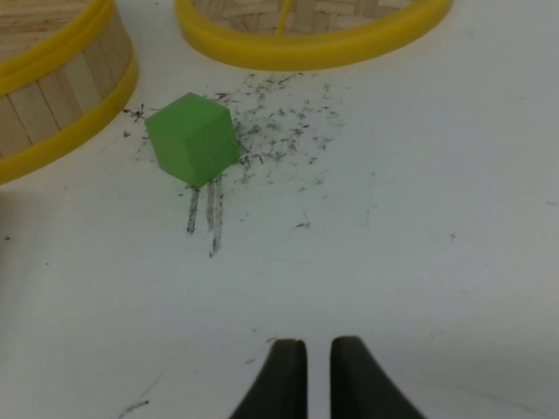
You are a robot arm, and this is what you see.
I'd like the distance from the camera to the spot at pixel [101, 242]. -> Depth: 0.31 m.
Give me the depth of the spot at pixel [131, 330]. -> Its depth is about 0.27 m.
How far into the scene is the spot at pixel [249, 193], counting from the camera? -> About 0.33 m from the camera.
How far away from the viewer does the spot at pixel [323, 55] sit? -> Close to 0.40 m.
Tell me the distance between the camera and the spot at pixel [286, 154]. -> Roughly 0.35 m from the viewpoint.
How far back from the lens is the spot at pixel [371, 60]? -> The camera is 0.41 m from the spot at pixel [371, 60].
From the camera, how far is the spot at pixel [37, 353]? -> 0.26 m.
